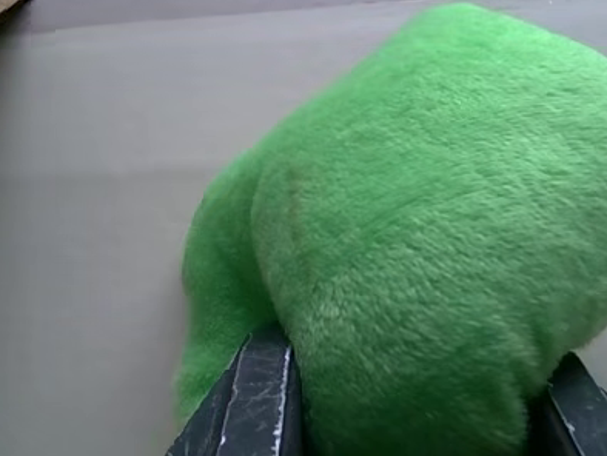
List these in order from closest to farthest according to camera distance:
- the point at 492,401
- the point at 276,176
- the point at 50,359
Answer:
1. the point at 492,401
2. the point at 276,176
3. the point at 50,359

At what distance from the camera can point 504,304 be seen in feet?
0.208

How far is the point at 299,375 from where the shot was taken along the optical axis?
0.072 meters

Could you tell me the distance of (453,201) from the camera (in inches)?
2.71

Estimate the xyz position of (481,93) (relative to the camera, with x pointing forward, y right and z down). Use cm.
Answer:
(7.8, 2.3, -1.7)

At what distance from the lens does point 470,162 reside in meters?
0.071

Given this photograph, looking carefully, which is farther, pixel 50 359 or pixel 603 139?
pixel 50 359

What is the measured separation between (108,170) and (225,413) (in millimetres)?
94

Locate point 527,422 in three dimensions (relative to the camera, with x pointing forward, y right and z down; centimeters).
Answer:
(6.6, 2.5, 2.2)

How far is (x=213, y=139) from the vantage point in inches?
5.74

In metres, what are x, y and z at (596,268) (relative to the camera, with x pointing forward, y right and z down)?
(0.067, 0.034, 0.005)

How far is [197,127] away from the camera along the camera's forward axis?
14.9cm

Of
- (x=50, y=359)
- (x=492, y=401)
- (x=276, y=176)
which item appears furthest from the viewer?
(x=50, y=359)

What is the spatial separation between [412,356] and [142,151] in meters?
0.104

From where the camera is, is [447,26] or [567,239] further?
[447,26]

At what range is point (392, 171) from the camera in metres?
0.075

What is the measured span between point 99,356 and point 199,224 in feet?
0.122

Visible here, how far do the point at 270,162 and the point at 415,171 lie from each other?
0.026 meters

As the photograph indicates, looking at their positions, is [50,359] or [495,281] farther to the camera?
[50,359]

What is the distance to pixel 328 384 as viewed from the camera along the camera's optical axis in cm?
6.6

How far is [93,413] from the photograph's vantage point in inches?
4.66

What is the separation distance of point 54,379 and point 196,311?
38mm

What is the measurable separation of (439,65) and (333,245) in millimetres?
30
